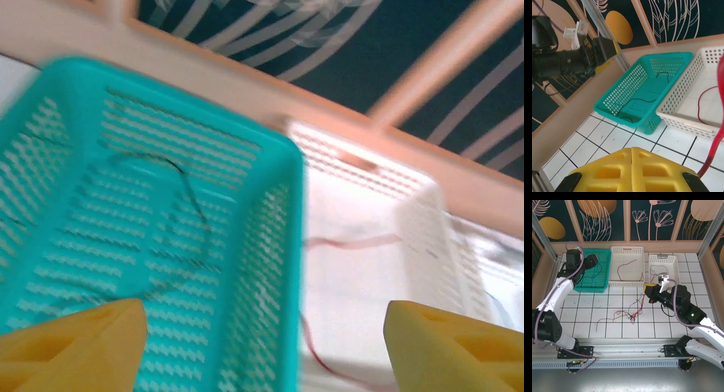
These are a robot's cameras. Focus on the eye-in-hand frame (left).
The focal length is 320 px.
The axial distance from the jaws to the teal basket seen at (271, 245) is 198 millimeters.
